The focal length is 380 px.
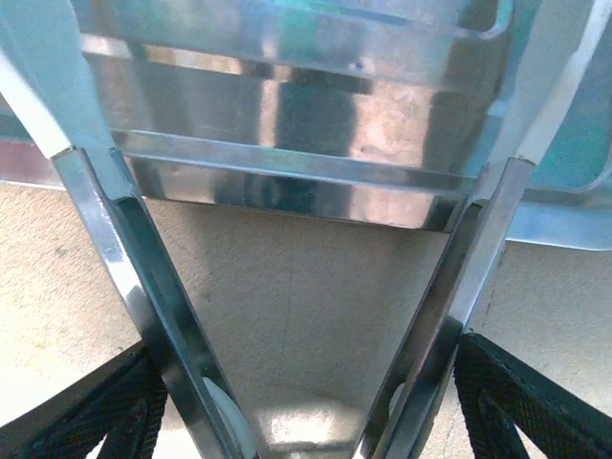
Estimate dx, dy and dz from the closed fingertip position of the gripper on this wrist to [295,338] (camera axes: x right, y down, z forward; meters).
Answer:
(-0.005, 0.001, 0.019)

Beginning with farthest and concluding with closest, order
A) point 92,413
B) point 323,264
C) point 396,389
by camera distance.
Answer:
point 323,264, point 396,389, point 92,413

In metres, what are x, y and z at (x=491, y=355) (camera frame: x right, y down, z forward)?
(0.039, 0.027, 0.078)

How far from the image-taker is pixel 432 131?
0.393ft

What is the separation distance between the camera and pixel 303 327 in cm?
11.5

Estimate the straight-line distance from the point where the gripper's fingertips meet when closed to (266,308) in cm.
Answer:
2.4

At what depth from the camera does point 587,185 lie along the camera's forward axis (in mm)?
124

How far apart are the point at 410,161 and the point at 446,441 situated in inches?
3.58

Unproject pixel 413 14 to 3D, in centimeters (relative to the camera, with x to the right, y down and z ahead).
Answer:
(3.5, -6.8, 12.0)

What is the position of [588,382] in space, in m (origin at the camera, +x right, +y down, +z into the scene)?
(0.096, 0.053, 0.126)

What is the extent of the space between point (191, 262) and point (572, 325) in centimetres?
12.7

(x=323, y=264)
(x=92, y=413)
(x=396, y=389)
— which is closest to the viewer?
(x=92, y=413)

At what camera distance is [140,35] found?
11.1cm

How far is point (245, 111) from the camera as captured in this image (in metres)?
0.114

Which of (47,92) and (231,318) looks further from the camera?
(231,318)

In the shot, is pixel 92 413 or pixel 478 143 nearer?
pixel 92 413

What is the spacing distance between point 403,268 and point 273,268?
0.134 feet

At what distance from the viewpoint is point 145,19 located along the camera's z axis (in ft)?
0.363

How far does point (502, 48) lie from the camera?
123 millimetres

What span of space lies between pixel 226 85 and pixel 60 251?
0.226ft

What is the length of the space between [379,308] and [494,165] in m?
0.054

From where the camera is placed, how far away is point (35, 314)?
4.18 inches

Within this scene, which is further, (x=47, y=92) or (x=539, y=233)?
(x=539, y=233)

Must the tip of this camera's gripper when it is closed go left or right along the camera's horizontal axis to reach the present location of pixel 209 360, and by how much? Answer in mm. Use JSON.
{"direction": "left", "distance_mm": 25}

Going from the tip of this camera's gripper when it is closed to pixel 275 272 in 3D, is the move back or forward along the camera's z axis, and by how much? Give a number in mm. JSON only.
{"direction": "forward", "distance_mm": 18}

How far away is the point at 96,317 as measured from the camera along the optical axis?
0.355ft

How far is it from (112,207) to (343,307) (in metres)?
0.071
